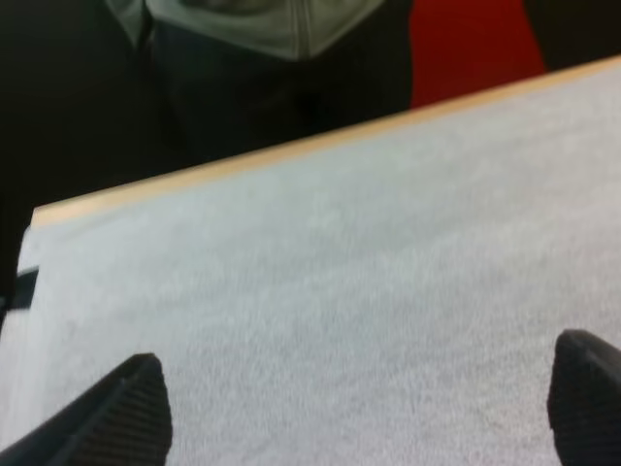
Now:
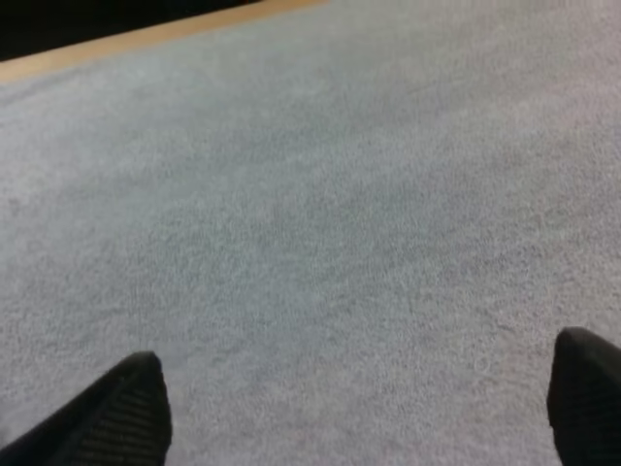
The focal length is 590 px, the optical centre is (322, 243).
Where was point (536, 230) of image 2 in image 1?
[520, 338]
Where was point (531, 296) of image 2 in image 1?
[517, 396]
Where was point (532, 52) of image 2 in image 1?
[512, 184]
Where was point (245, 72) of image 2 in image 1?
[268, 207]
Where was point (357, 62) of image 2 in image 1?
[363, 196]
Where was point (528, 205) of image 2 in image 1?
[512, 316]
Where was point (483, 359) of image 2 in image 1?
[477, 453]
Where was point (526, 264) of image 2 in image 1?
[512, 368]
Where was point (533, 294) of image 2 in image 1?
[519, 394]
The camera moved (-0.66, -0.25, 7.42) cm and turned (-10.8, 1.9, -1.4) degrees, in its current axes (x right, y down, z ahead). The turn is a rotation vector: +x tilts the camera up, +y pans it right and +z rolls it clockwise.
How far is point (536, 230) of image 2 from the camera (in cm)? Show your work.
Match in image 1: (520, 338)
Lens distortion: small
Corrected for the turn = (520, 338) rotated by (10.8, -1.9, 1.4) degrees = (495, 230)
Parallax in x = 495 - 536 = -41 px
Pixels from centre = 495 - 322 = 173 px
Depth = (focal length * move right - pixels from centre * move ahead) / parallax = (590 * (-0.66) - 173 * 7.42) / (-41) = (-389.4 - 1283.66) / (-41) = -1673.06 / (-41) = 40.8 cm
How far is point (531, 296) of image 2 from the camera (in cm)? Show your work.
Match in image 1: (517, 396)
Lens distortion: small
Corrected for the turn = (517, 396) rotated by (10.8, -1.9, 1.4) degrees = (488, 285)
Parallax in x = 488 - 531 = -43 px
Pixels from centre = 488 - 322 = 166 px
Depth = (focal length * move right - pixels from centre * move ahead) / parallax = (590 * (-0.66) - 166 * 7.42) / (-43) = (-389.4 - 1231.72) / (-43) = -1621.12 / (-43) = 37.7 cm
